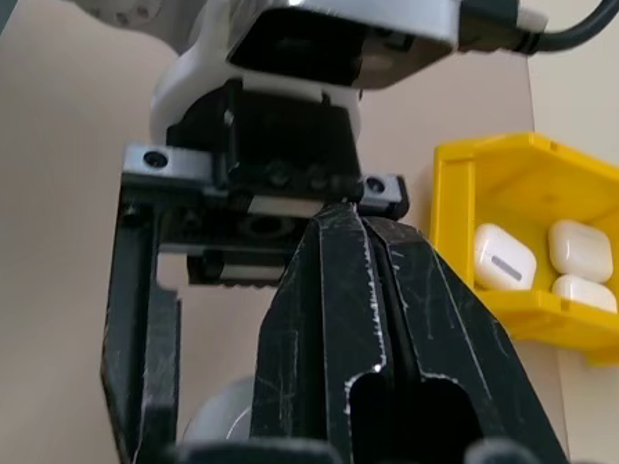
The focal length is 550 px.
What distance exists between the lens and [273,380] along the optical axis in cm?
6.2

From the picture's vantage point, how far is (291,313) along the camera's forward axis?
2.68 inches

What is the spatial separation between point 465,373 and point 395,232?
0.086ft

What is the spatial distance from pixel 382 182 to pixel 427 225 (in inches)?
8.69

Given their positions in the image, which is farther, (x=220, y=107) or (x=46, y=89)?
(x=46, y=89)

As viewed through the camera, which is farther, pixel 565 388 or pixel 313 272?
pixel 565 388

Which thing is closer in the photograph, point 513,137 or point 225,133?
point 225,133

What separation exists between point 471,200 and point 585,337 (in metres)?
0.111

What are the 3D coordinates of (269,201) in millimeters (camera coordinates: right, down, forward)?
(-10, -8, 136)

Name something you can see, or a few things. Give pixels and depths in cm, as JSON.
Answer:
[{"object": "yellow bin", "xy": [573, 248], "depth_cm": 39.4}]

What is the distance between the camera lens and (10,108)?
298mm

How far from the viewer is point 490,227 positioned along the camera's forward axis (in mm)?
367

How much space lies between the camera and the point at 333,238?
7.6 centimetres

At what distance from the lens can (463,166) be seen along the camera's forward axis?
35.1cm

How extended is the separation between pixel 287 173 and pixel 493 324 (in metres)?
0.074

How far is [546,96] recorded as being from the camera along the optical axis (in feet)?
1.563

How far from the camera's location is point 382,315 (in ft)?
0.215

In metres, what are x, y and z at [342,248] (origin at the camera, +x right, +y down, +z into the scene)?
(0.005, 0.002, 0.074)
